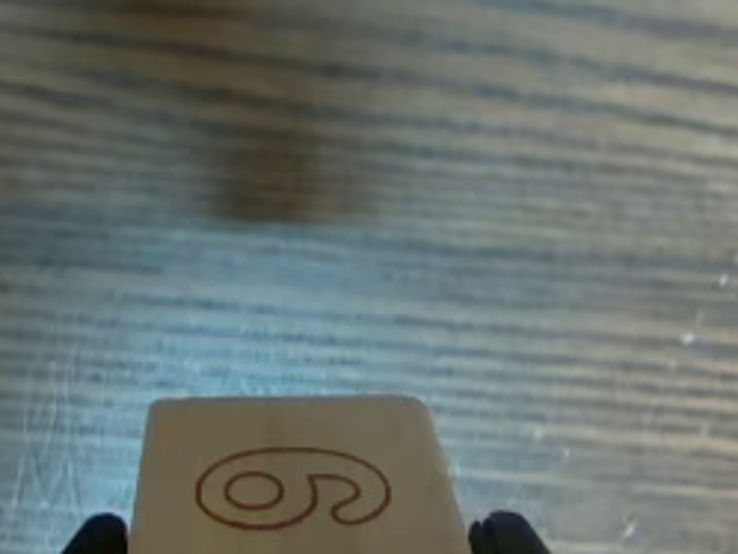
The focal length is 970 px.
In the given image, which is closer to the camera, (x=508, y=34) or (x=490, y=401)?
(x=508, y=34)

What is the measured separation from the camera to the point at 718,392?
0.164 meters

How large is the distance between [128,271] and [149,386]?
0.020m

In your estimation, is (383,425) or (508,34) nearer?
(383,425)

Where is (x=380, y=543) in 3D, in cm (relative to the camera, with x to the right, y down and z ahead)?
(0.1, 2.3, 8.4)

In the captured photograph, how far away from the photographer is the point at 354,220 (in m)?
0.145

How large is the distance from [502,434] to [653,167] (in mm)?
50

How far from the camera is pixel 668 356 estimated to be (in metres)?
0.160

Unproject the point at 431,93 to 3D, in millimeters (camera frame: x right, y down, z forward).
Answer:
(9, -26, 138)

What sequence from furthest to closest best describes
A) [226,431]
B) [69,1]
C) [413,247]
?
1. [413,247]
2. [69,1]
3. [226,431]

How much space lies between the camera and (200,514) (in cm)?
8.6

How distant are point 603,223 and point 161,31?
7.2cm

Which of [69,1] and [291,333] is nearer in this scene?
[69,1]

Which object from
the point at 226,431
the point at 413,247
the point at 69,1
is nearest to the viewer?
the point at 226,431

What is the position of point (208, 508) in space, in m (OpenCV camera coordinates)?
(-0.015, 0.021, 0.087)

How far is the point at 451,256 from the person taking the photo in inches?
5.85

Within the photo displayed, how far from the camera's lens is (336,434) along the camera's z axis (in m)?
0.098

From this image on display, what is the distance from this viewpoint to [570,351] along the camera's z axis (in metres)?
0.158

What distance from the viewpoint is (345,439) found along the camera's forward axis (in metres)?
0.097

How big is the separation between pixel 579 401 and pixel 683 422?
0.018 metres

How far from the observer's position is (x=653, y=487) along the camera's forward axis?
0.558 ft

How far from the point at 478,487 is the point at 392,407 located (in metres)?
0.070
